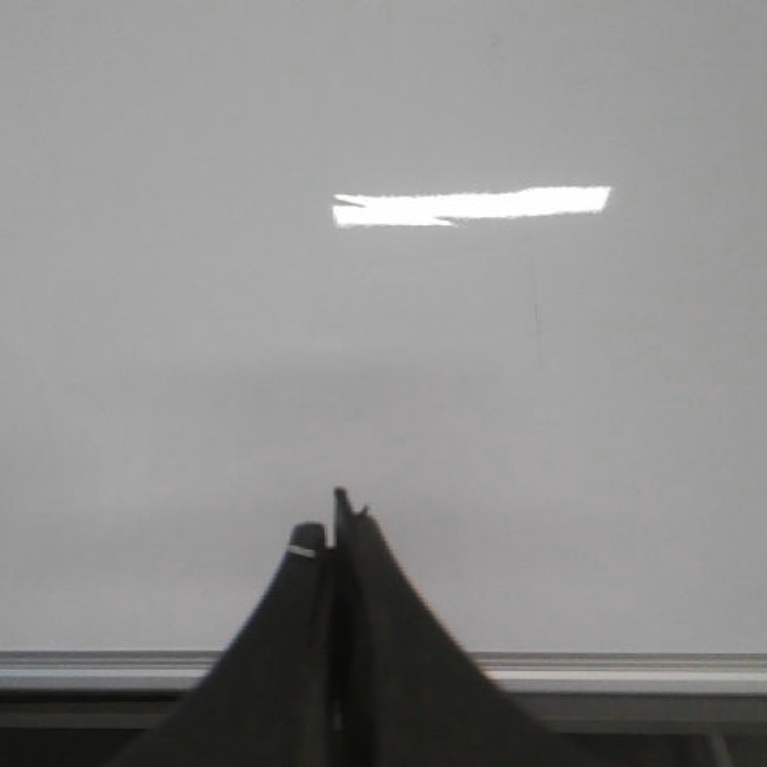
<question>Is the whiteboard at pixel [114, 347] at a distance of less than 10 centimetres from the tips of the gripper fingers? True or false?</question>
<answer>false</answer>
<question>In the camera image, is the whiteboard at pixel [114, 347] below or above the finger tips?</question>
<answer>above</answer>
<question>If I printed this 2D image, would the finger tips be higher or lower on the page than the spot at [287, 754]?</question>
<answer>higher</answer>
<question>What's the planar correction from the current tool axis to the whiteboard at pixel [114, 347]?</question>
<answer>left 10.1 centimetres / down 4.9 centimetres</answer>
